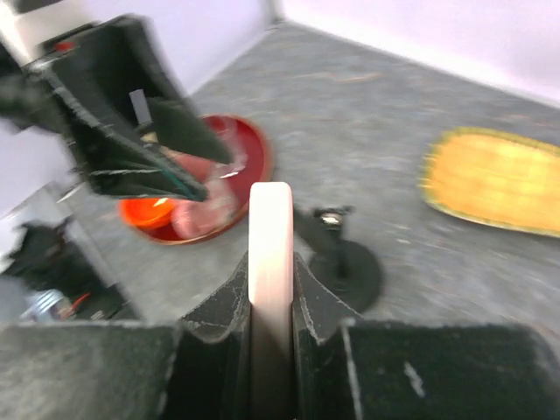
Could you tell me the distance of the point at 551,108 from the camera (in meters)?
0.557

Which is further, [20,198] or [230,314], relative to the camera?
[20,198]

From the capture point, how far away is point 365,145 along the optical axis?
610 mm

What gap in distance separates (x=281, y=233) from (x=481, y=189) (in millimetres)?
511

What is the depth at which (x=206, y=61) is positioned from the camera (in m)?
0.884

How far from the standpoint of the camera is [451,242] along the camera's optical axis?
0.481 m

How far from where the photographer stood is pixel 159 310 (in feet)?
1.752

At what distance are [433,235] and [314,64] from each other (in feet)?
1.576

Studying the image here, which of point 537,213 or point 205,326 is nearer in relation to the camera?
point 205,326

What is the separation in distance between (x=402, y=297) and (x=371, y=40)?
581mm

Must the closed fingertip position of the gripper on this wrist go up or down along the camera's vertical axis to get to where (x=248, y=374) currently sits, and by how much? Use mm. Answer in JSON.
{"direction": "down", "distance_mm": 20}

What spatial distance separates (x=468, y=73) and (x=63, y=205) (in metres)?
0.858

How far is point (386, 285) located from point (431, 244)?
0.090 m

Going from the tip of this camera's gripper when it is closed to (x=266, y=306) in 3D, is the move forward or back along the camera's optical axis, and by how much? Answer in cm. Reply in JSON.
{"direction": "back", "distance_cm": 6.0}

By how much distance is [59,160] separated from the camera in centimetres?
76.5

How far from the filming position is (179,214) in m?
0.479

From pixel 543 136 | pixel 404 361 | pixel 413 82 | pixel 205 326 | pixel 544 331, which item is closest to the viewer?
pixel 404 361

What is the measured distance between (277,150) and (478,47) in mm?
409

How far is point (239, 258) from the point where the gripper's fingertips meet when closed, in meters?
0.408

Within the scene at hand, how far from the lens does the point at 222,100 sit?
781 millimetres

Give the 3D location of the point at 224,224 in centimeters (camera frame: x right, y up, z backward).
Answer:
(-8.9, -2.2, -56.2)

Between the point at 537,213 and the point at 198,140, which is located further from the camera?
the point at 537,213

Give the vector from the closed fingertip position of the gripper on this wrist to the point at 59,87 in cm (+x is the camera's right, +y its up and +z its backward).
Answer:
(-12.2, 9.1, -4.3)

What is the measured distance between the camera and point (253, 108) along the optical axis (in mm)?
739

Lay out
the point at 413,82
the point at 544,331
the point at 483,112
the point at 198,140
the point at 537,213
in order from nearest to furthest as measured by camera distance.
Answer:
the point at 198,140 < the point at 544,331 < the point at 537,213 < the point at 483,112 < the point at 413,82

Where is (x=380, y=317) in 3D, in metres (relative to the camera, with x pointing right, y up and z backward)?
(0.134, -0.141, -0.450)

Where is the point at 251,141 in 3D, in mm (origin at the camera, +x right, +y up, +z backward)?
(-53, 138, -680)
